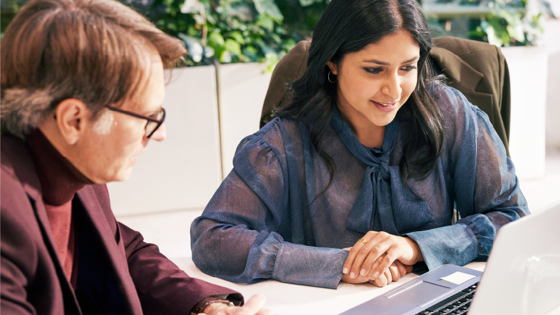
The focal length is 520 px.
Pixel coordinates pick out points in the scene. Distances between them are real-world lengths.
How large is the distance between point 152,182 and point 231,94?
0.76m

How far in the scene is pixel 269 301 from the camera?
1054mm

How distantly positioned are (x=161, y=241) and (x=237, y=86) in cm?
112

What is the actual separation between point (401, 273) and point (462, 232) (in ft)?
0.73

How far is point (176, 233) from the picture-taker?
122 inches

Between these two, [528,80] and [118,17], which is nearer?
[118,17]

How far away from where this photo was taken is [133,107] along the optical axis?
0.76m

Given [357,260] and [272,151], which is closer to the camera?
[357,260]

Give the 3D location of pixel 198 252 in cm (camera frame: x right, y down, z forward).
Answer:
(-20, 23, 125)

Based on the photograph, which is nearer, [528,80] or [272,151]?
[272,151]

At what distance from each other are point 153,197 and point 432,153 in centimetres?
235

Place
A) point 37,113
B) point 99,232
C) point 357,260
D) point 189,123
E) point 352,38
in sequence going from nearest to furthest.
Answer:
1. point 37,113
2. point 99,232
3. point 357,260
4. point 352,38
5. point 189,123

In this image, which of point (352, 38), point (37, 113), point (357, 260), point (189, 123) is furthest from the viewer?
point (189, 123)

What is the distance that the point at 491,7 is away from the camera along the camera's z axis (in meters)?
3.82

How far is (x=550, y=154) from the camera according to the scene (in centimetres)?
460

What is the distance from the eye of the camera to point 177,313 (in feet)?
3.16

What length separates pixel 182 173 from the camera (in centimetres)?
338

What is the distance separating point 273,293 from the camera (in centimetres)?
110

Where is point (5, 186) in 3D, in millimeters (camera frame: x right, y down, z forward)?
(-352, 37, 666)

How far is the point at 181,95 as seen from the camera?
3.28 metres

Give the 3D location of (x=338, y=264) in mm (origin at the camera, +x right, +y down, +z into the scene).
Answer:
(128, 237, 1142)

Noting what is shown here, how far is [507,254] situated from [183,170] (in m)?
2.83

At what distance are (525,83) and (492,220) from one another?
8.98ft
